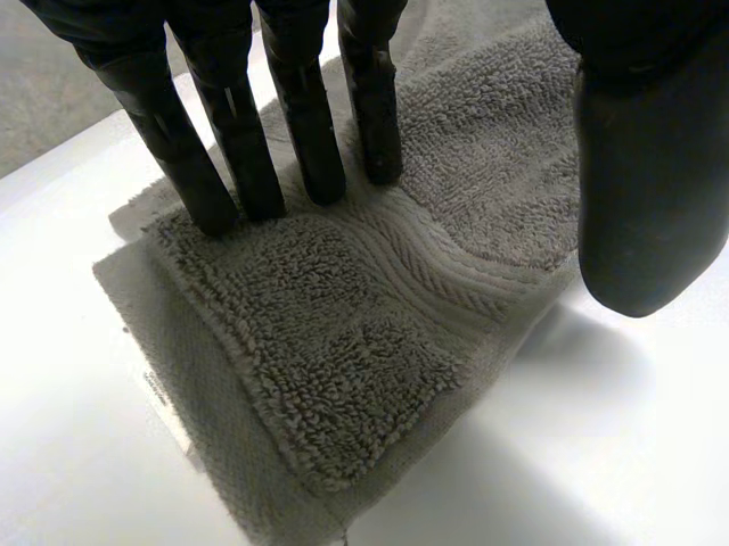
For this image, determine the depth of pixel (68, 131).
55.4 cm
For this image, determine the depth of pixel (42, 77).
52.1 cm
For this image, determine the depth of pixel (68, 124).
55.2 cm
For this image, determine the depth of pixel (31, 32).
50.0 cm
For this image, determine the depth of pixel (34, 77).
51.7 cm
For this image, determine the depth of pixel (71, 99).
54.3 cm
